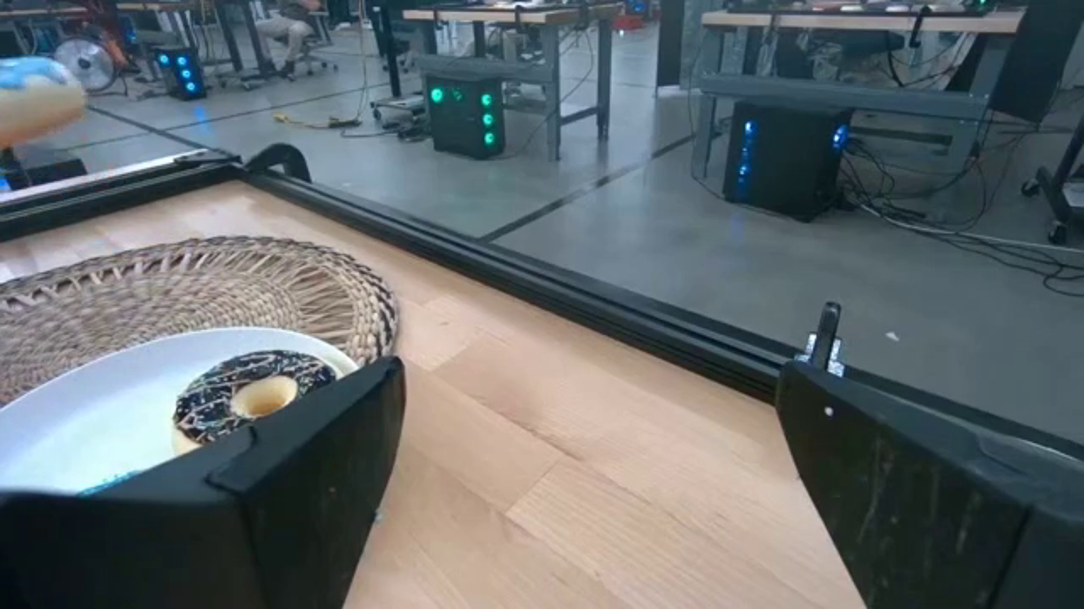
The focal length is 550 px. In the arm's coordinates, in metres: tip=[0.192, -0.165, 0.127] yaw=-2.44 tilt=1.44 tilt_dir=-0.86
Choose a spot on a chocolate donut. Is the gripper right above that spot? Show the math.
Chocolate donut: pixel (256, 395)
Going straight down, the gripper lands: below the image
Gap right in the image ~ -0.165 m
Gap up in the image ~ 0.142 m
Image right, in the arm's axes = (cos(yaw), sin(yaw)) = (cos(-2.44), sin(-2.44)) = (-0.764, -0.645)
Image up, in the arm's axes = (-sin(yaw), cos(yaw)) = (0.645, -0.764)
Move = gap right * image right + gap up * image up = -0.165 * (-0.764, -0.645) + 0.142 * (0.645, -0.764) = (0.218, -0.002) m
Target = tip + move = (0.192, -0.165) + (0.218, -0.002) = (0.410, -0.167) m
Length of the move = sqrt(0.218**2 + (-0.002)**2) = 0.218 m
Lined up (within 0.02 m)? 0.218 >= 0.02, so no
